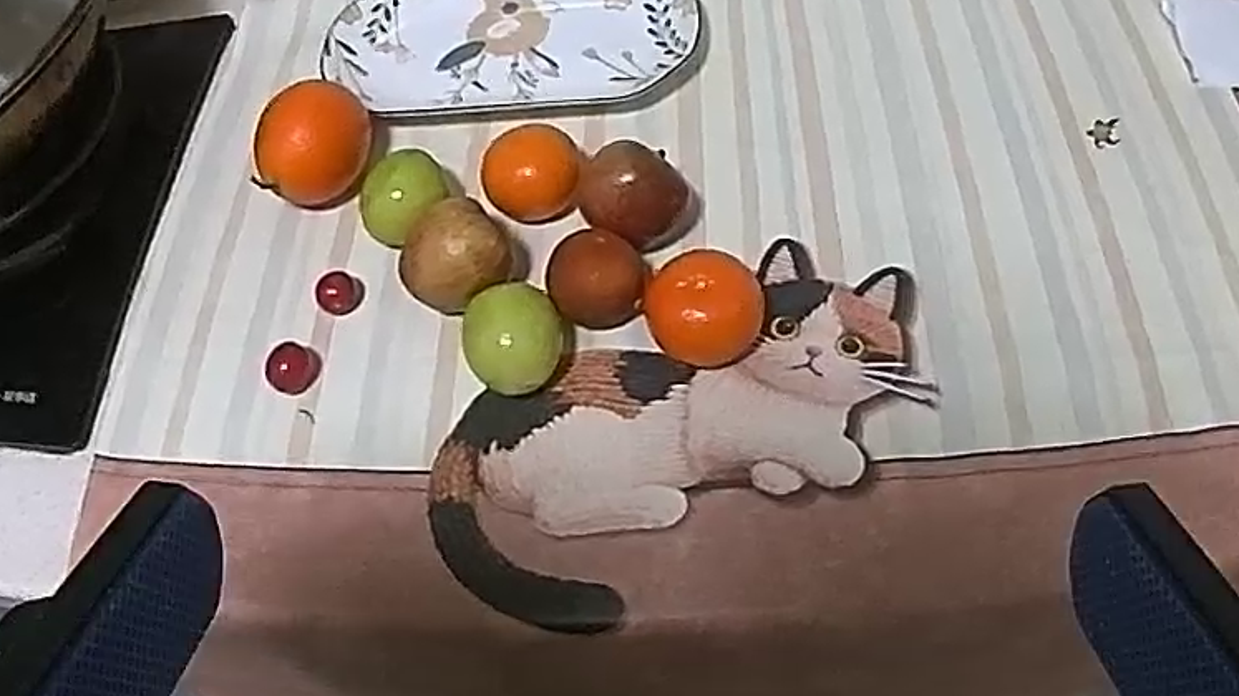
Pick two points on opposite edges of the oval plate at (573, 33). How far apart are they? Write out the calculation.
Physical size ≈ 28.5 cm
Edges: (322, 51), (703, 23)
Size in the image = √((703 − 322)² + (51 − 23)²) = 382 px
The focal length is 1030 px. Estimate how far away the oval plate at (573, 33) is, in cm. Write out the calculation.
Depth = focal length × physical size / size in the image = 1030 × 28.5 / 382 = 76.8 cm
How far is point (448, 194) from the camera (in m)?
0.634
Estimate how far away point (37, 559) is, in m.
0.512
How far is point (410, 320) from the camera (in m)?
0.607
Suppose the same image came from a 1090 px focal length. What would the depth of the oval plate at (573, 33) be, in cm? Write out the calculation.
Depth = focal length × physical size / size in the image = 1090 × 28.5 / 382 = 81.3 cm
